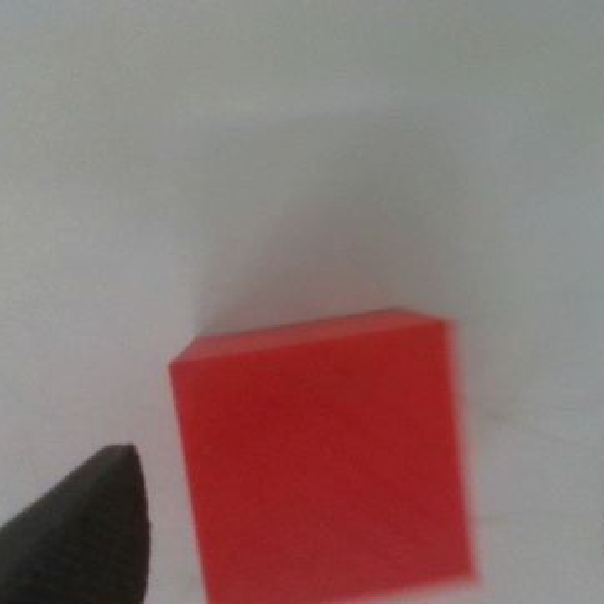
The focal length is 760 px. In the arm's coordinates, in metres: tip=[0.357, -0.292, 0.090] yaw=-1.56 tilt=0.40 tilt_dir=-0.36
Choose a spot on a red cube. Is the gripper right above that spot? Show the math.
Red cube: pixel (321, 453)
Where the gripper would land: (366, 453)
Offset right in the image ≈ -0.009 m
Offset up in the image ≈ 0.000 m
Image right, in the arm's axes = (cos(yaw), sin(yaw)) = (cos(-1.56), sin(-1.56)) = (0.011, -1.000)
Image up, in the arm's axes = (-sin(yaw), cos(yaw)) = (1.000, 0.011)
Move = offset right * image right + offset up * image up = -0.009 * (0.011, -1.000) + 0.000 * (1.000, 0.011) = (0.000, 0.009) m
Target = tip + move = (0.357, -0.292) + (0.000, 0.009) = (0.357, -0.283) m
Distance to move = sqrt(0.000^2 + 0.009^2) = 0.009 m
Lined up (within 0.02 m)? 0.009 < 0.02, so yes
